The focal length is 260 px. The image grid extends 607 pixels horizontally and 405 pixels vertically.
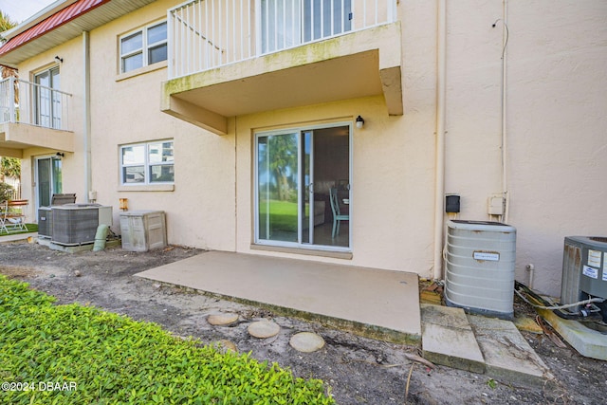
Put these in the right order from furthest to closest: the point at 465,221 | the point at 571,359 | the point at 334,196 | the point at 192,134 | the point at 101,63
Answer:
1. the point at 101,63
2. the point at 192,134
3. the point at 334,196
4. the point at 465,221
5. the point at 571,359

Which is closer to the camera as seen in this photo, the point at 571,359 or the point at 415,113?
the point at 571,359

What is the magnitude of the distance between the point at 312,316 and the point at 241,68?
332 centimetres

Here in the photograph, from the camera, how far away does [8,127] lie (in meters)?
6.81

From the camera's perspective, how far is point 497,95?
356cm

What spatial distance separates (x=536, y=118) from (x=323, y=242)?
11.6 ft

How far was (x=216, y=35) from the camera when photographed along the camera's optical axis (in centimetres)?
532

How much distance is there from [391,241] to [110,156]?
7.50 metres

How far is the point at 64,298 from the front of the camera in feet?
11.0

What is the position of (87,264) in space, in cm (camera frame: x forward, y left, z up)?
(487, 400, -114)

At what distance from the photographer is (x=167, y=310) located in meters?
3.04

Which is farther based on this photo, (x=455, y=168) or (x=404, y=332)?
(x=455, y=168)

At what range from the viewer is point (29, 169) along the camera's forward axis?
29.6ft

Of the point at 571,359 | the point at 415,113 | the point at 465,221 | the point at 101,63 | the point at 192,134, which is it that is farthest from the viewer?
the point at 101,63

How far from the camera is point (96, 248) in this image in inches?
232

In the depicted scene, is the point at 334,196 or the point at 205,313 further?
the point at 334,196

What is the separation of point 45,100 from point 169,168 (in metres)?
6.16

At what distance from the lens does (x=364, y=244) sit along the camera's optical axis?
4359 mm

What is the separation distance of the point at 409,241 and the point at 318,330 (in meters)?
2.14

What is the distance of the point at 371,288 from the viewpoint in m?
3.42

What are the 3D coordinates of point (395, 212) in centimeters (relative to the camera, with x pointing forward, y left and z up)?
(411, -145, -16)

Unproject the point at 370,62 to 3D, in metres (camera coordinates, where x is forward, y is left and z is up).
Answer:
(3.19, -0.81, 1.70)

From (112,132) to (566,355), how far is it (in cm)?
939
